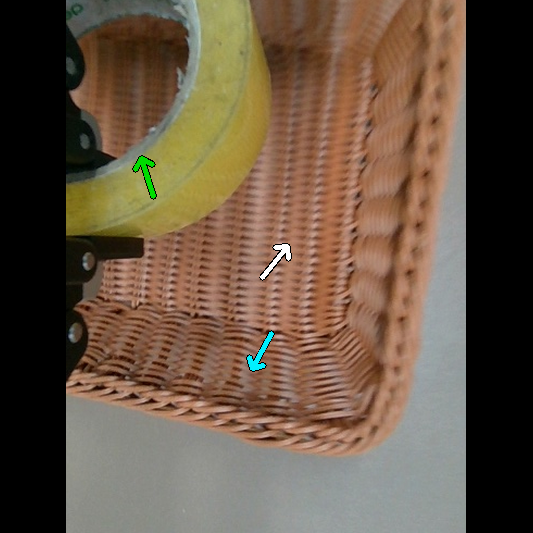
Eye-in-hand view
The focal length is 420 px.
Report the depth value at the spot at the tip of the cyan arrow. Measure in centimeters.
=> 23.6 cm
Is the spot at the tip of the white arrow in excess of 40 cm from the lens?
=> no
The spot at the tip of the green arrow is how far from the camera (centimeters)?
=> 11.3 cm
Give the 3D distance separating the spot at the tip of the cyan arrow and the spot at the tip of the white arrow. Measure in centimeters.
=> 7.2 cm
